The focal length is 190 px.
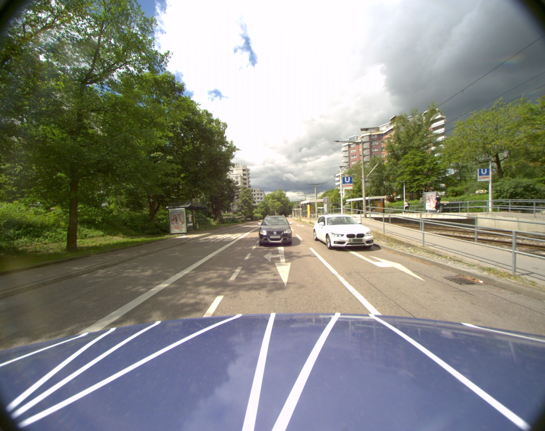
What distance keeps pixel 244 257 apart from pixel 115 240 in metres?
12.3

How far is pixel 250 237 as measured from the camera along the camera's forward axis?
1433 centimetres

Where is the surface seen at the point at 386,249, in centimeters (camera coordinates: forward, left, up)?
(745, -441, -124)

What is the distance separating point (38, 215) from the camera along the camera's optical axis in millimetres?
12326

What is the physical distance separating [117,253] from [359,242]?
10.6 metres

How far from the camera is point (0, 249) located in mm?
8870

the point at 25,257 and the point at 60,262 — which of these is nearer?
the point at 60,262

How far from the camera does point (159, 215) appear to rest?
24333 mm

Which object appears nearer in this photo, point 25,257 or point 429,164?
point 25,257

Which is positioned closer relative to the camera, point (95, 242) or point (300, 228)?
point (95, 242)

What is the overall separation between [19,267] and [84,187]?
439cm

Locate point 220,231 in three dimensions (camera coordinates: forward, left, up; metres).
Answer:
(19.13, 5.30, -1.39)

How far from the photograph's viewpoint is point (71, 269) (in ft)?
20.3

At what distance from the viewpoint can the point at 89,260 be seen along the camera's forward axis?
7.59m

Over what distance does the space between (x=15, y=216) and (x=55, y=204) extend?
4.72 meters

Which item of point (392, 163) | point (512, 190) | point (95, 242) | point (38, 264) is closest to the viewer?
point (38, 264)

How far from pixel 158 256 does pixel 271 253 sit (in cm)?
495

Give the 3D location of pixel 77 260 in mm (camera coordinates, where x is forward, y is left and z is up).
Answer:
(7558, 7733, -1670)

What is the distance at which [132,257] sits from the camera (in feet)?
25.5

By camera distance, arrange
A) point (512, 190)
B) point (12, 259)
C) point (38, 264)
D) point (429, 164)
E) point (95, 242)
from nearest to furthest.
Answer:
point (38, 264) < point (12, 259) < point (95, 242) < point (512, 190) < point (429, 164)

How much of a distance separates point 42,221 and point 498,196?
4117 centimetres

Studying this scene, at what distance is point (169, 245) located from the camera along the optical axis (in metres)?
10.9

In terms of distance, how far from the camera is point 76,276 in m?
5.48
